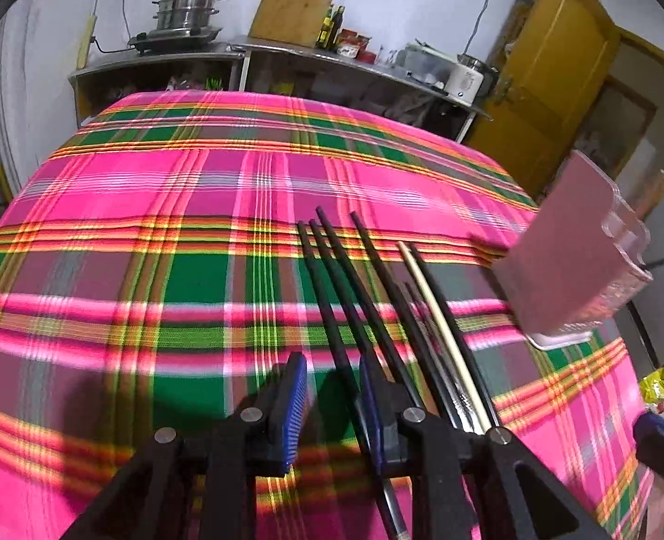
(1) Depth comparison between pixel (340, 435) and pixel (105, 244): which is farther?
Solution: pixel (105, 244)
(2) I'm wondering how far pixel (190, 409) is from pixel (147, 339). (in cm)
Solution: 4.2 cm
(3) Does pixel (147, 339) or pixel (554, 228) sit farther from the camera?
Solution: pixel (554, 228)
